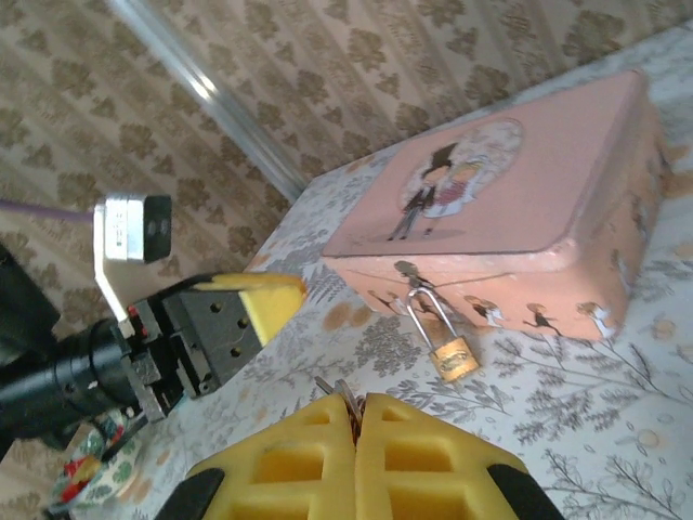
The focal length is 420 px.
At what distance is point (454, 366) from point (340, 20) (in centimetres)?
56.1

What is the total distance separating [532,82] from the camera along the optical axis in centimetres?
57.5

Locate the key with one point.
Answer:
(344, 391)

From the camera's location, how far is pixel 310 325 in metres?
0.503

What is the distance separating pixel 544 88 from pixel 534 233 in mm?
398

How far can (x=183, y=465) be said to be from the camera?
0.465 meters

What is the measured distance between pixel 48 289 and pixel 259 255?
0.343 meters

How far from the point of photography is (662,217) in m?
0.297

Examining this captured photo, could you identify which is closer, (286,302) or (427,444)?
(427,444)

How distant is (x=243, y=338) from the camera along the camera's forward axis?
9.53 inches

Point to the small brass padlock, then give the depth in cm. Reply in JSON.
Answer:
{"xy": [456, 356], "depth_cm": 30.4}

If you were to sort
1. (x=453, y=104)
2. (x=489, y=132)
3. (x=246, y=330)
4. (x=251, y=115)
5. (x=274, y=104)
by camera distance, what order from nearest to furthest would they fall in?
1. (x=246, y=330)
2. (x=489, y=132)
3. (x=453, y=104)
4. (x=274, y=104)
5. (x=251, y=115)

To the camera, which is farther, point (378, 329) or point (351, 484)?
point (378, 329)

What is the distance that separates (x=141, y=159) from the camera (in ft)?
2.556

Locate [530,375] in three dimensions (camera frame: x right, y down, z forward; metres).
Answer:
(0.119, 0.076, 0.278)

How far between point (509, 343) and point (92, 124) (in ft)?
2.522

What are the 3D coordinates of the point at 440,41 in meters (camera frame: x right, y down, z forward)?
(0.128, -0.308, 0.593)

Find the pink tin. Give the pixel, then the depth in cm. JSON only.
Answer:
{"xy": [509, 206], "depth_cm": 27.4}

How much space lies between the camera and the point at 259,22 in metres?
0.709

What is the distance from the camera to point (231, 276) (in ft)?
0.957
